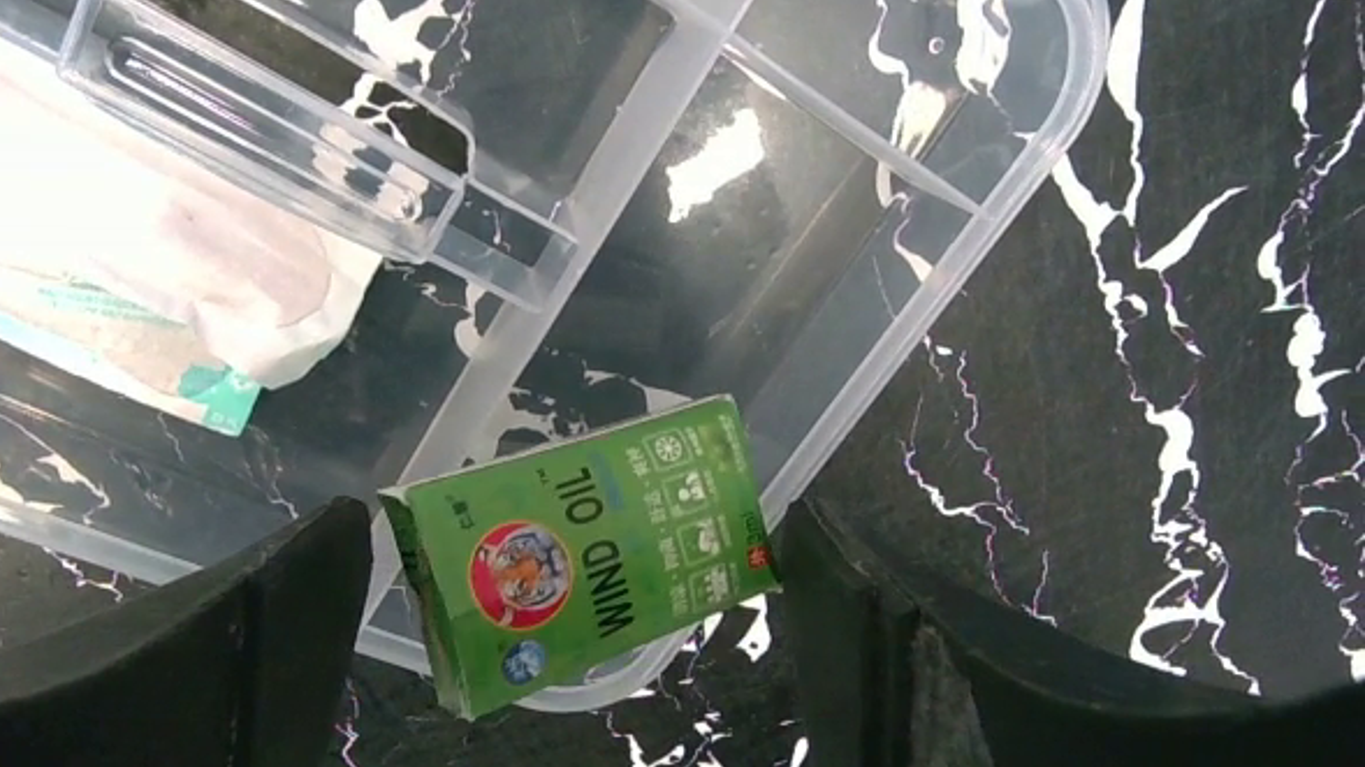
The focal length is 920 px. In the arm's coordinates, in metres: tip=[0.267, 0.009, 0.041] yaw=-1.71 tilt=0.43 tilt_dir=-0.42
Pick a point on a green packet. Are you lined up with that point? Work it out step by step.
Green packet: at (555, 559)
Where the gripper would land: (575, 514)
Gap right in the image ≈ -0.005 m
Gap up in the image ≈ 0.006 m (measured in the arm's xy plane; from this camera angle, the point appears below the landing spot)
Image right, in the arm's axes = (cos(yaw), sin(yaw)) = (cos(-1.71), sin(-1.71)) = (-0.139, -0.990)
Image up, in the arm's axes = (-sin(yaw), cos(yaw)) = (0.990, -0.139)
Move = gap right · image right + gap up · image up = -0.005 · (-0.139, -0.990) + 0.006 · (0.990, -0.139) = (0.007, 0.004) m
Goal = tip + move = (0.267, 0.009) + (0.007, 0.004) = (0.274, 0.013) m
Distance to move = √(0.007² + 0.004²) = 0.008 m
Lined up (within 0.02 m)? 0.008 < 0.02, so yes
